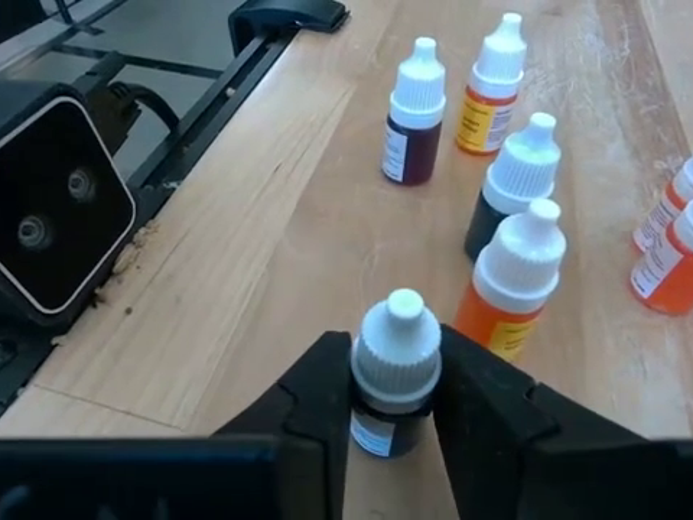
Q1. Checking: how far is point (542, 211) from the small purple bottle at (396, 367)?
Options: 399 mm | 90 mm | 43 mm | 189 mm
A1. 43 mm

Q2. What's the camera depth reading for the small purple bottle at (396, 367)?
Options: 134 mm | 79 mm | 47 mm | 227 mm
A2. 79 mm

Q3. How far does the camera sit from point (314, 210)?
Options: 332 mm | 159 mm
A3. 159 mm

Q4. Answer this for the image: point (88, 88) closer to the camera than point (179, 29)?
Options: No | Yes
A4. Yes

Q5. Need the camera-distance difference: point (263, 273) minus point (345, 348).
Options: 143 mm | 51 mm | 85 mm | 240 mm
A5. 51 mm

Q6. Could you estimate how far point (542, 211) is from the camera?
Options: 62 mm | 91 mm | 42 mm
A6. 91 mm

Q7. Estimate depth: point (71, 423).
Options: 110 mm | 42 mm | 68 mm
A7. 110 mm

